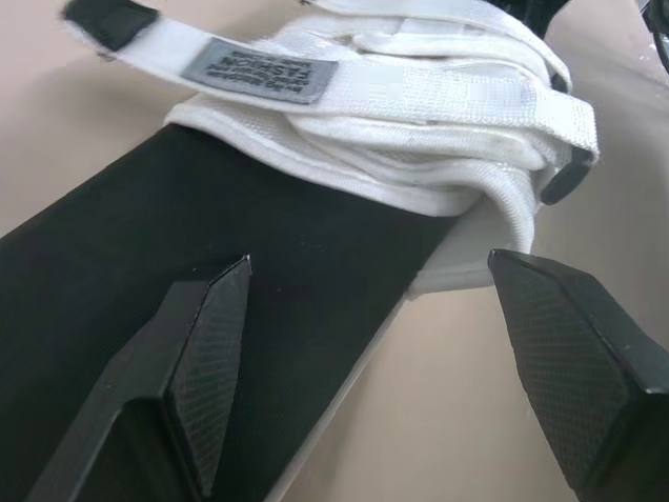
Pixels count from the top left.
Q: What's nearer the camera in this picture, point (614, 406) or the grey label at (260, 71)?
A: point (614, 406)
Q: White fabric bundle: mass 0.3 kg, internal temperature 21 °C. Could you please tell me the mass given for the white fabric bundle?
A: The mass given for the white fabric bundle is 0.3 kg.
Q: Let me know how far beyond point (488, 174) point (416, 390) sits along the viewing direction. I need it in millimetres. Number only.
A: 27
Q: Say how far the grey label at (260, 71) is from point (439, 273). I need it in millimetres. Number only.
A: 80
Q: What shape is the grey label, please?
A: Roughly rectangular
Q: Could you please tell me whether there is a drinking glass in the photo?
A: No, there is no drinking glass in the photo.
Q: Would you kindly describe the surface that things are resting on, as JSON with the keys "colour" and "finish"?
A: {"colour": "beige", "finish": "smooth"}
